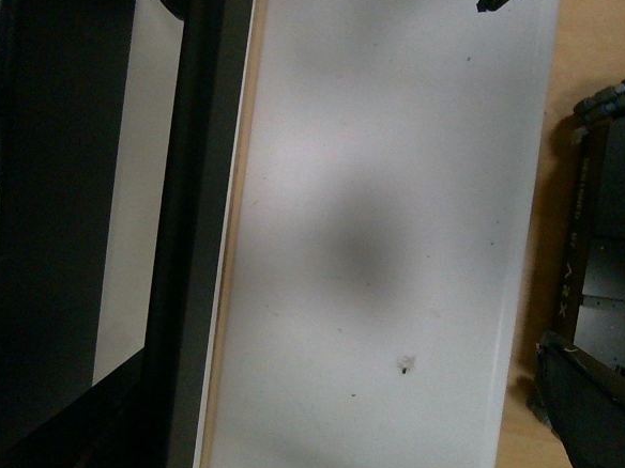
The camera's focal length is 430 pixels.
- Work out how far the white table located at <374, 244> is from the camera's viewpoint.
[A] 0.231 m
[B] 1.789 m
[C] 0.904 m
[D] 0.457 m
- [A]
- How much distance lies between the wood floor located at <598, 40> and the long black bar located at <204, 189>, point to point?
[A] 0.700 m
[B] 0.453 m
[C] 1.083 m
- [C]
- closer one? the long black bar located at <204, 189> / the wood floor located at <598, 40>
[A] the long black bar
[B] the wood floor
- [A]
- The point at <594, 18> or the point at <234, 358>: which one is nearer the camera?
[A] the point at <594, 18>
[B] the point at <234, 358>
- [B]
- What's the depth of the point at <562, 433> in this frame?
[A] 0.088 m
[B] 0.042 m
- [A]
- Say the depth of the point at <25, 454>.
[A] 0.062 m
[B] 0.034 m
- [A]
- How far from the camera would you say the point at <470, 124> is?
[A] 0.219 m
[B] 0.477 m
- [A]
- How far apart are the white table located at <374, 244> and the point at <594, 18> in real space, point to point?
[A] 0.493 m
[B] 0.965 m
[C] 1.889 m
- [B]
